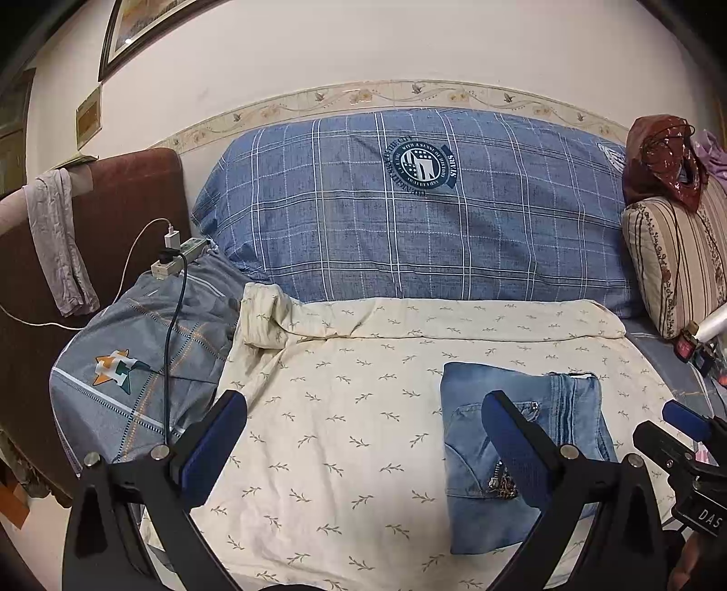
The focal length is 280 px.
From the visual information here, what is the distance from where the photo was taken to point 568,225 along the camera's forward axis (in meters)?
0.490

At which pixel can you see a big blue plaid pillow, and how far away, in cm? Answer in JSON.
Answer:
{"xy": [409, 218], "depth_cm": 54.7}

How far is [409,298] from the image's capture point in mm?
580

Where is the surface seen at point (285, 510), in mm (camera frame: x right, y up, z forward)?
(-85, -220, 244)

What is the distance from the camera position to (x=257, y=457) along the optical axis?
11.96 inches

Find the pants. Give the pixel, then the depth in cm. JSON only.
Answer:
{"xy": [473, 432], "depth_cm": 25.7}

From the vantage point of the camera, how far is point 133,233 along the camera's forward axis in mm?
606

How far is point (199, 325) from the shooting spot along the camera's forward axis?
0.427m

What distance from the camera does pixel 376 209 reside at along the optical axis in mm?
552

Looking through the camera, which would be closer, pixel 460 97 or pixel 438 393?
pixel 438 393

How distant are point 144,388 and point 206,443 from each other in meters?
0.354

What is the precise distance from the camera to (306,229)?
57.7 cm

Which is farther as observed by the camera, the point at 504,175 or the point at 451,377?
the point at 504,175

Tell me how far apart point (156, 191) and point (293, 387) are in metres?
0.841

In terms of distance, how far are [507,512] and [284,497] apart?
236 mm

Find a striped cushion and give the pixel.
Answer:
(673, 264)

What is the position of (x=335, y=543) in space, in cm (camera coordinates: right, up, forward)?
(-2.7, -23.6, 21.1)

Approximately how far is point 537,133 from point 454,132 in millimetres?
227

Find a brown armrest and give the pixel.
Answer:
(114, 218)

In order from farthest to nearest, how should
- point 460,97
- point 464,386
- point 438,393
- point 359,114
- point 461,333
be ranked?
point 460,97, point 359,114, point 461,333, point 438,393, point 464,386

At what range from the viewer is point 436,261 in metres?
0.556
